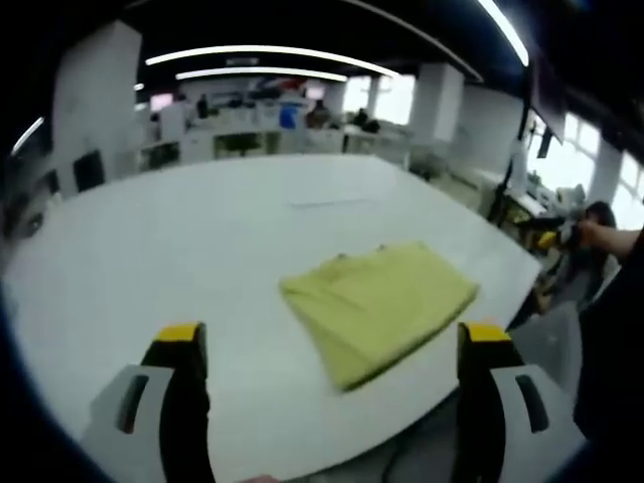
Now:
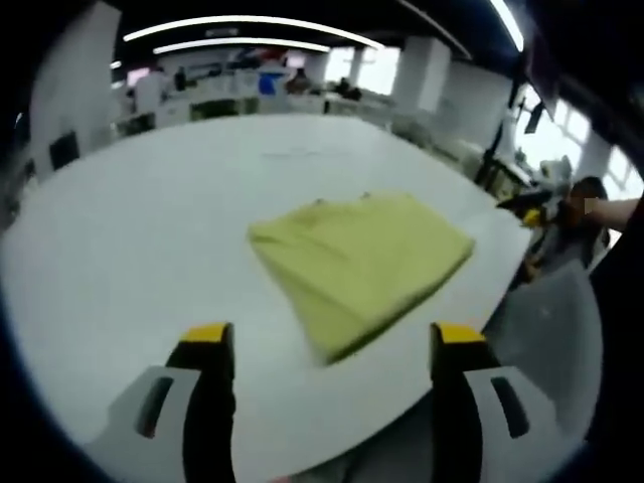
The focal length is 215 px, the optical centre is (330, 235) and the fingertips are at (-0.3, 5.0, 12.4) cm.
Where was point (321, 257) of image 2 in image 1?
[341, 308]
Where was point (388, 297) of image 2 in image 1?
[396, 339]
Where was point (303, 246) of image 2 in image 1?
[326, 300]
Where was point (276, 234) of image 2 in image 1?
[303, 289]
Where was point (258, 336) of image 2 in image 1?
[280, 370]
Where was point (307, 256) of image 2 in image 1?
[330, 308]
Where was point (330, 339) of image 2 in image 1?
[346, 374]
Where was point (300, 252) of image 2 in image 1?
[324, 304]
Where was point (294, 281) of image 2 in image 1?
[318, 328]
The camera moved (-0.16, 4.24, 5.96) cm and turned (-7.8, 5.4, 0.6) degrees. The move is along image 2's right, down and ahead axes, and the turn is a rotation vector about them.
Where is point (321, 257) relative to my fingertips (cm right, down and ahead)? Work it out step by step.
Match in image 1: (341, 308)
Lens distortion: too large to triangulate
Estimated depth: about 27.8 cm
Right of the camera = (x - centre x) * depth / focal length = (321 - 330) * 27.8 / 215 = -1.2 cm
Down from the camera = (y - centre y) * depth / focal length = (257 - 235) * 27.8 / 215 = 2.8 cm
Offset = (right, down, depth) - fingertips = (-1.2, 2.8, 27.8) - (-0.3, 5.0, 12.4) = (-0.9, -2.2, 15.4) cm
Is that point where the fingertips would close? no
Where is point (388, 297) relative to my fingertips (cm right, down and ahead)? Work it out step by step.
Match in image 1: (396, 339)
Lens distortion: too large to triangulate
Estimated depth: about 25.0 cm
Right of the camera: about 7.2 cm
Down from the camera: about 7.6 cm
Offset = (right, down, depth) - fingertips = (7.2, 7.6, 25.0) - (-0.3, 5.0, 12.4) = (7.5, 2.6, 12.6) cm
Is that point where the fingertips would close? no
